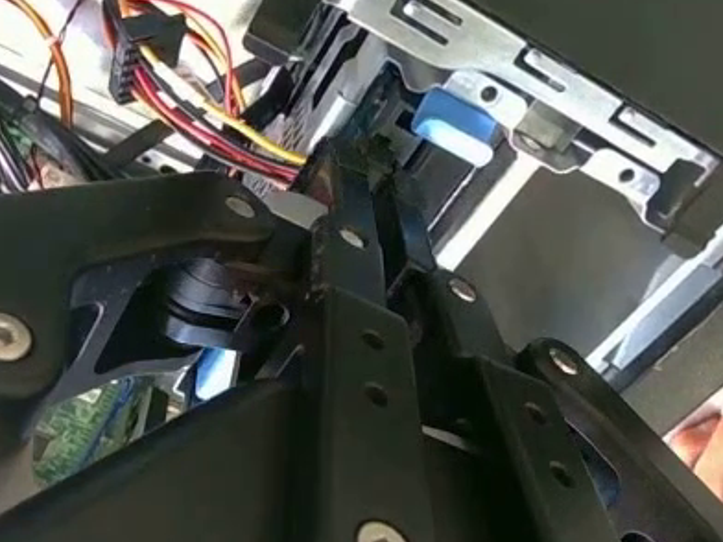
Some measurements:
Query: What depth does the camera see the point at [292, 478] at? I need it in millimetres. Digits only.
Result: 73
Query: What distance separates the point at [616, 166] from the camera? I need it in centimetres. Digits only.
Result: 15.4
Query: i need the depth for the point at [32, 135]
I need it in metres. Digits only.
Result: 0.241
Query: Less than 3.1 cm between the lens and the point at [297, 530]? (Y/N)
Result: N
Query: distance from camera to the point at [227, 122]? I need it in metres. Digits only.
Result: 0.159
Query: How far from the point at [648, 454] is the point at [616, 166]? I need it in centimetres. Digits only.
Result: 6.8
